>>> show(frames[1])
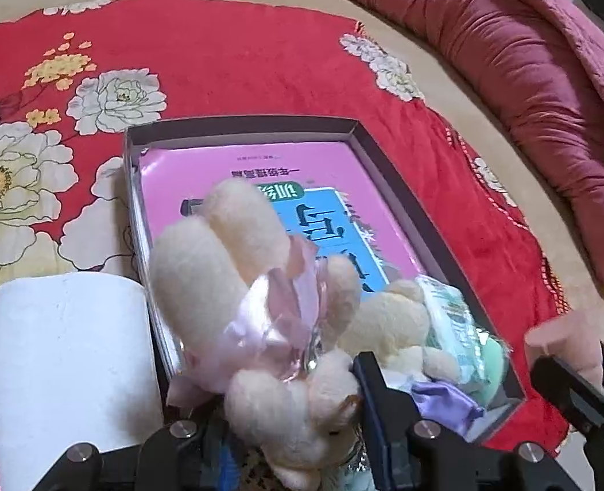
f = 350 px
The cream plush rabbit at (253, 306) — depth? About 3.1 inches
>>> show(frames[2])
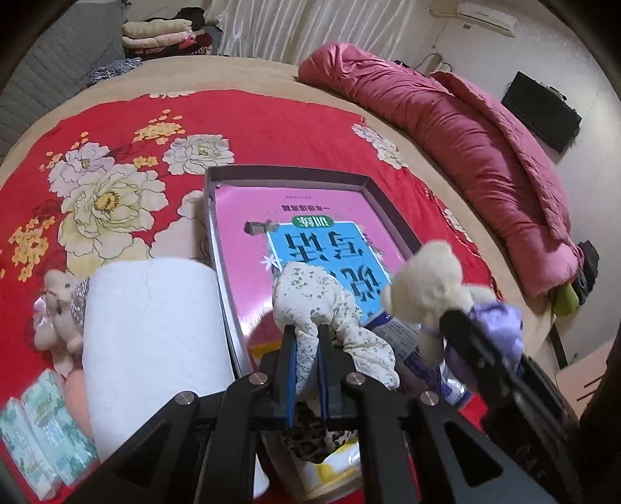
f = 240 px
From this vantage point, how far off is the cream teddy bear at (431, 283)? About 5.2 inches
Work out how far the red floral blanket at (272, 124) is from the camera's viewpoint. About 15.7 inches
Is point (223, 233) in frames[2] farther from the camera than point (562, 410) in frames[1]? Yes
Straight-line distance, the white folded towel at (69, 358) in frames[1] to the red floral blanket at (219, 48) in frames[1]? About 16.9 inches
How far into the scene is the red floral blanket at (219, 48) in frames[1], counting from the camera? About 16.2 inches
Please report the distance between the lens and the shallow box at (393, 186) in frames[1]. About 12.5 inches
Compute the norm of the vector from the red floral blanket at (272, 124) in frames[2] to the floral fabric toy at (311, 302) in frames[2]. About 16.3 inches
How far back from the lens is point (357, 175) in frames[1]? About 13.2 inches
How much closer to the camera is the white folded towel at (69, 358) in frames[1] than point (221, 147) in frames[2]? 8.0 inches
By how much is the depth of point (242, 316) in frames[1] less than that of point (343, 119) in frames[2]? 17.8 inches
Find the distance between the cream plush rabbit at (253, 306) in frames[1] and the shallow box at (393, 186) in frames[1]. About 10.5 inches
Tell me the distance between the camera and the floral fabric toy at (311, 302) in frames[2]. About 4.9 inches
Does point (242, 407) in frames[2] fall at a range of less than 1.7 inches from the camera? No
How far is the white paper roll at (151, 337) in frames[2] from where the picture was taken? About 3.4 inches
